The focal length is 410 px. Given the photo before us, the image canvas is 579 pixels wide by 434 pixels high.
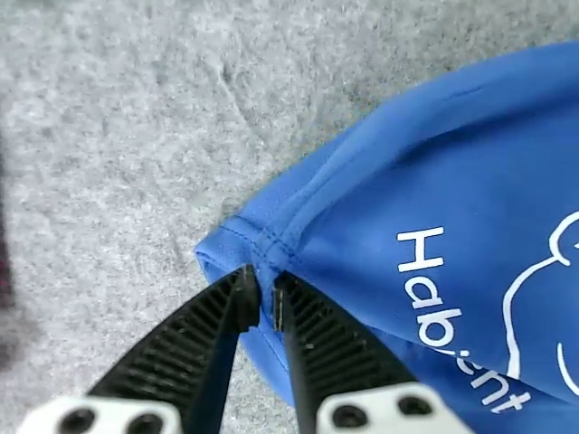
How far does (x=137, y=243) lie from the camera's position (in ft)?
0.565

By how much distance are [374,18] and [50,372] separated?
0.206 meters

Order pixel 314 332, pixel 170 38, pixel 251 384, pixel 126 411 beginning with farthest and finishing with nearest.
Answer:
pixel 251 384, pixel 170 38, pixel 314 332, pixel 126 411

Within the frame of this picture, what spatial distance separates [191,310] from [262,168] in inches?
2.84

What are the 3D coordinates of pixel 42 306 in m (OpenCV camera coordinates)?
(-0.104, 0.041, 0.181)

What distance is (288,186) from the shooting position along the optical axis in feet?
0.514

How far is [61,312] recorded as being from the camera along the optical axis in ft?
0.598

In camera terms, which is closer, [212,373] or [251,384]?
[212,373]

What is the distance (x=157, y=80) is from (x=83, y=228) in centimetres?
6.8

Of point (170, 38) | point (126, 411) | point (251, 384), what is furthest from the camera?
point (251, 384)

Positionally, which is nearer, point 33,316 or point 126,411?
point 126,411

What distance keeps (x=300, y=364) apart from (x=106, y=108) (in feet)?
0.395

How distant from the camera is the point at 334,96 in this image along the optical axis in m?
0.155

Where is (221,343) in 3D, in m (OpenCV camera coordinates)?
(-0.014, 0.031, 0.099)

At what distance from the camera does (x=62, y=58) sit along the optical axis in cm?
15.1

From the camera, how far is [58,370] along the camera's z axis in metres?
0.191

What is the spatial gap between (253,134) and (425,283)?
0.090 m

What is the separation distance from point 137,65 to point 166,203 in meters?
0.053

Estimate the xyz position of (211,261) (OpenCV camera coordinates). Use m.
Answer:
(-0.027, 0.020, 0.165)

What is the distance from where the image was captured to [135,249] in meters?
0.173

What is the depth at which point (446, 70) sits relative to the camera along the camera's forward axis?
15.2 centimetres

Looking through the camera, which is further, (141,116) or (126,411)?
(141,116)

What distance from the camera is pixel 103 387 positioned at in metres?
0.081
